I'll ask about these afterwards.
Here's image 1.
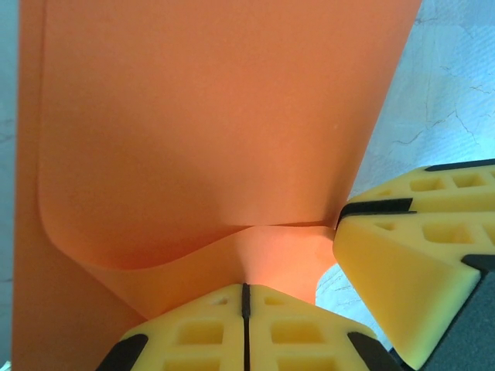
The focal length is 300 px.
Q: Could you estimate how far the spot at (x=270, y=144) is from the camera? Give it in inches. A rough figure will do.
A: about 3 in
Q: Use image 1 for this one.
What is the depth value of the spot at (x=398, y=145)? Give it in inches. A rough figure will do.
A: about 5 in
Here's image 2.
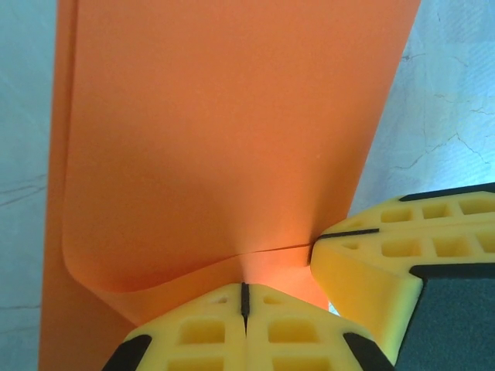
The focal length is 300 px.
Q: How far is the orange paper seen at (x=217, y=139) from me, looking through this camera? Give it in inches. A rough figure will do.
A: about 3 in
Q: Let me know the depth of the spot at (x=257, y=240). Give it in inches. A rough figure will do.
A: about 4 in
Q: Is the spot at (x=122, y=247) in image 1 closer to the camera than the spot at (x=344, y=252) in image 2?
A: yes
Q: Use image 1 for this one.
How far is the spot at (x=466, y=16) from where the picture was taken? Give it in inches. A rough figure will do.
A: about 5 in
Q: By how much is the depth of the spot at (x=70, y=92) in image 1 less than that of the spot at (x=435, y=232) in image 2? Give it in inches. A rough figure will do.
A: 2 in
